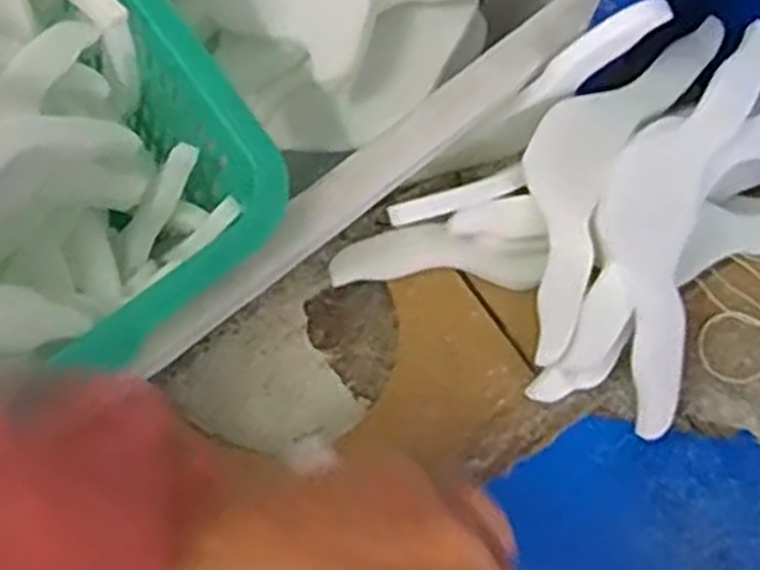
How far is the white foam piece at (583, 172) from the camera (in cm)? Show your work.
Edge pixels: (713, 20), (539, 368)
Actual size ≈ 24.5 cm
Apparent size = √((713 - 539)² + (368 - 20)²) = 389 px
Focal length ≈ 970 px
Depth = focal length · actual size / apparent size = 970 · 24.5 / 389 = 61.1 cm
